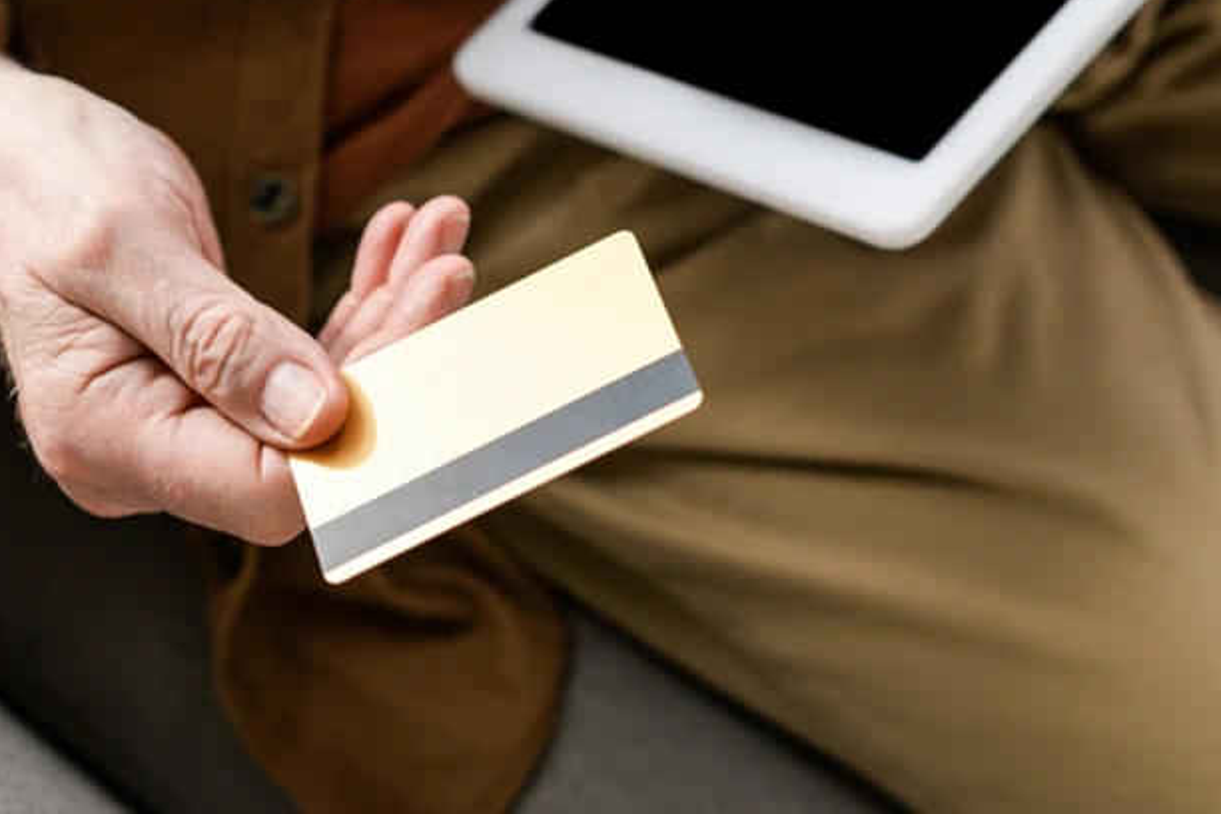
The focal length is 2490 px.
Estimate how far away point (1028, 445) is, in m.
0.689
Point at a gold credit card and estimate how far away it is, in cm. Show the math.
Position in the image: (493, 407)
Edge pixels: (310, 523), (659, 304)
Apparent span = √((659 − 310)² + (523 − 304)²) = 412 px
Real span ≈ 8.4 cm
Distance from the camera = focal length × real span / apparent span = 2490 × 8.4 / 412 = 50.8 cm
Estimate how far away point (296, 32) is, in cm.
73.6
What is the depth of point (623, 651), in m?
0.752
